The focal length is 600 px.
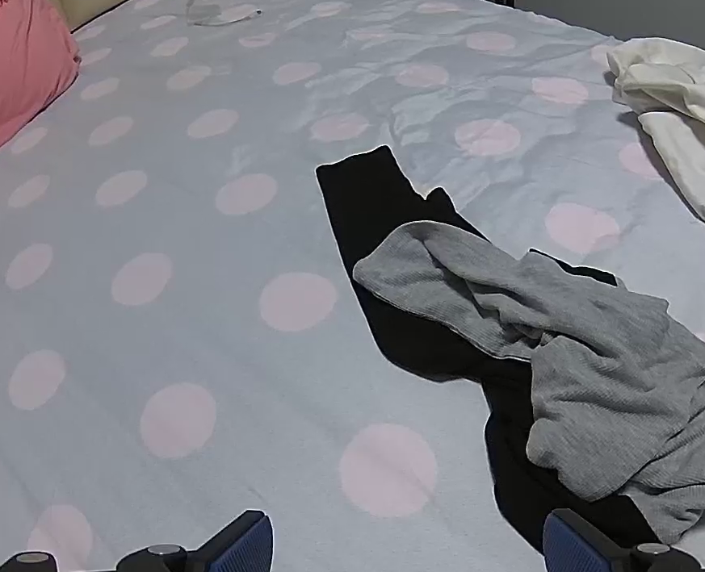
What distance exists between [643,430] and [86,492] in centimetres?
44.5

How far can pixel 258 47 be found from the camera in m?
0.926

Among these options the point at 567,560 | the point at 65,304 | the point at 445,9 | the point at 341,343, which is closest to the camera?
the point at 567,560

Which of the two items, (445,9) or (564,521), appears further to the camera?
(445,9)

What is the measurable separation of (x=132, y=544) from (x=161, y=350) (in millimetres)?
186

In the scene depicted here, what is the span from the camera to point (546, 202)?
58.1cm

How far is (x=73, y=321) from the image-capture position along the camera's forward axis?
0.588 meters

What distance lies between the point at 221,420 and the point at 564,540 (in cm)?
39.9

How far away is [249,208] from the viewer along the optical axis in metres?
0.647

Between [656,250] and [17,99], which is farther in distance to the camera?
[17,99]

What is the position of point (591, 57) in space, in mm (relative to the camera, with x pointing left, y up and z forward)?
(-330, 335, 762)

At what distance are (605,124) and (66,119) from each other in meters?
0.831

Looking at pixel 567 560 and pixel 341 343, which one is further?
pixel 341 343

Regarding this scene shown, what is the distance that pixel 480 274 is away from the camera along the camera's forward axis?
48.3 centimetres

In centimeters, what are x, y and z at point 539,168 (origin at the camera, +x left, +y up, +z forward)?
(-19.8, 13.1, 61.7)

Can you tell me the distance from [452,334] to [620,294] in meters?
0.143

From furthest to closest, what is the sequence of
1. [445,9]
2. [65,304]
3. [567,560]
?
[445,9], [65,304], [567,560]

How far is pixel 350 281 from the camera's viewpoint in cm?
55.5

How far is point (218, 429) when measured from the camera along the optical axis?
0.475 metres

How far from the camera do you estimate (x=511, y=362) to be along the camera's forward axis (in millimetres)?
454

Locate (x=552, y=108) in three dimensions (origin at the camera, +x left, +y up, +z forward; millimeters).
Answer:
(-241, 225, 688)

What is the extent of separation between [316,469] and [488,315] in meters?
0.184

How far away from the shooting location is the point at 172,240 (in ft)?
2.099
